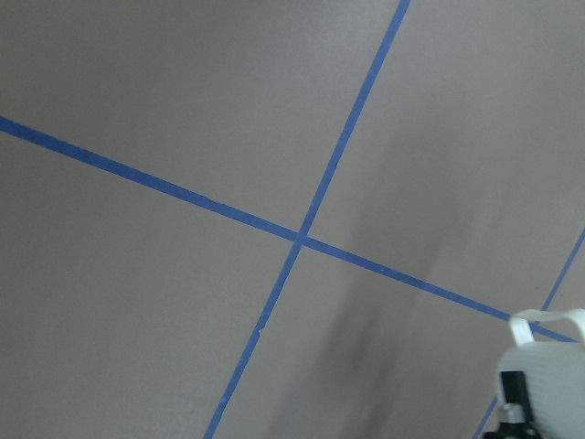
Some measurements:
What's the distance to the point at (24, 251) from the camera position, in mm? 337 mm
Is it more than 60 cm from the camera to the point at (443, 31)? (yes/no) No
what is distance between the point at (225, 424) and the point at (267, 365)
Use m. 0.077 m
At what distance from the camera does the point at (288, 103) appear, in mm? 381 mm
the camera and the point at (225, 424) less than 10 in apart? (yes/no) No
